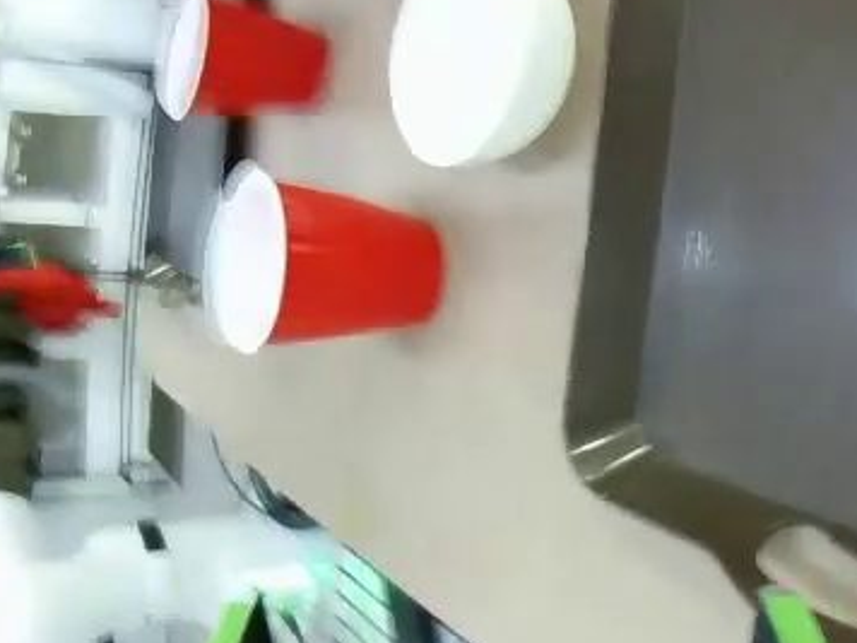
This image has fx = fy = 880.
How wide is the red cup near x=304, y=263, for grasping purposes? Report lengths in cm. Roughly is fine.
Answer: 8 cm
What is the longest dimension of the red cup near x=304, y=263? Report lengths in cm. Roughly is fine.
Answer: 14 cm
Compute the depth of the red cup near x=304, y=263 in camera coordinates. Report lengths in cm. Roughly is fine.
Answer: 43 cm
